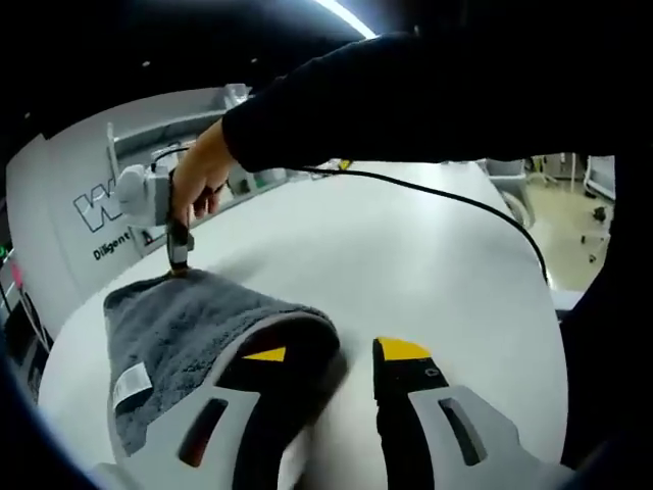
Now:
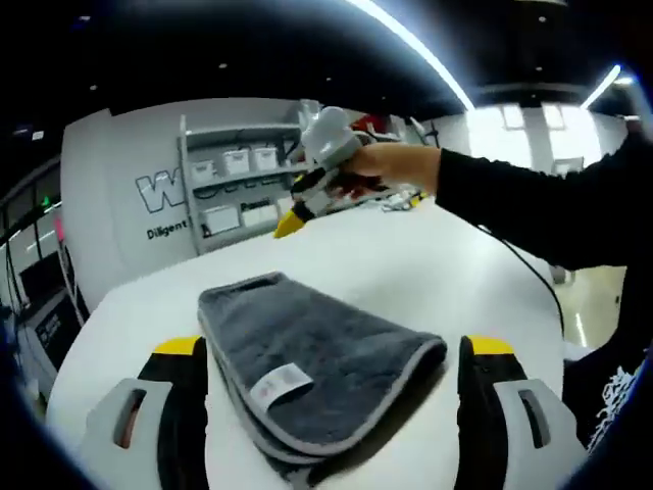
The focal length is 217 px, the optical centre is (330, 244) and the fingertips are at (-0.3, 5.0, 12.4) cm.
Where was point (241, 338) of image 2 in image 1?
[124, 339]
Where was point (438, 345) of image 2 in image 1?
[297, 319]
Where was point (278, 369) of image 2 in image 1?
[126, 371]
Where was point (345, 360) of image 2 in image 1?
[188, 356]
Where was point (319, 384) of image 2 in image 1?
[157, 389]
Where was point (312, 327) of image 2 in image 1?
[179, 316]
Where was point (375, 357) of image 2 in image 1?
[214, 343]
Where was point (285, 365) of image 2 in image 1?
[133, 367]
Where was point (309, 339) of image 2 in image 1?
[168, 331]
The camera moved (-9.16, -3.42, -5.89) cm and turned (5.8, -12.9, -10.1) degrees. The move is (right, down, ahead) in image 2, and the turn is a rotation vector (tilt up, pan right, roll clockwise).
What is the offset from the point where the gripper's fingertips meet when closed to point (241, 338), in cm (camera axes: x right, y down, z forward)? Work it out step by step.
Same point in image 1: (124, 339)
Lens distortion: too large to triangulate
Depth by eye ~ 22.9 cm
Right of the camera ~ -10.7 cm
Down from the camera ~ 11.3 cm
Offset = (right, down, depth) - fingertips = (-10.7, 11.3, 22.9) - (-0.3, 5.0, 12.4) = (-10.4, 6.3, 10.5) cm
Between the fingers? no
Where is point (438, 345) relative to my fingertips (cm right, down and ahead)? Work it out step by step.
Same point in image 1: (297, 319)
Lens distortion: too large to triangulate
Depth by eye ~ 15.7 cm
Right of the camera ~ 9.4 cm
Down from the camera ~ 8.8 cm
Offset = (right, down, depth) - fingertips = (9.4, 8.8, 15.7) - (-0.3, 5.0, 12.4) = (9.7, 3.8, 3.3) cm
Between the fingers? no
